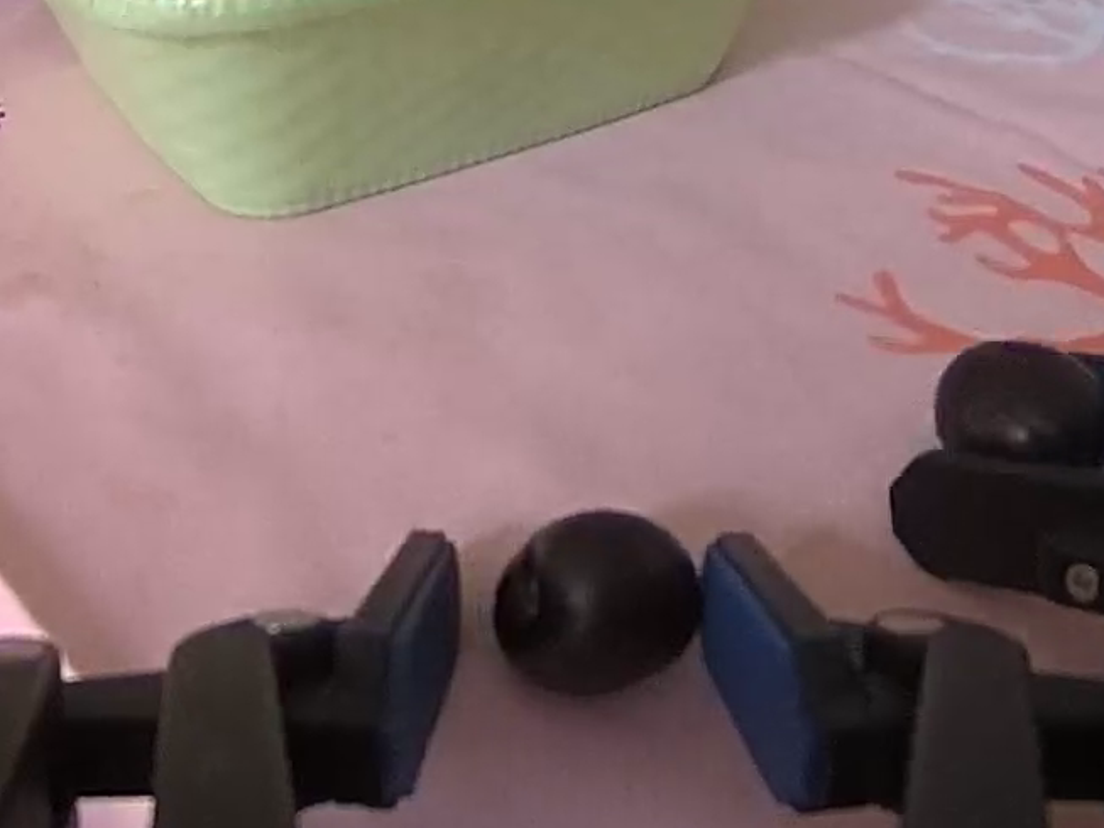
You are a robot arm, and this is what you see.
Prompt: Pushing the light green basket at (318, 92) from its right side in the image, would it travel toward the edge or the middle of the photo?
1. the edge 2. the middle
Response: 1

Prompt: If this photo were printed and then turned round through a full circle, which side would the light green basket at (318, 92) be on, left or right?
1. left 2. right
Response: 1

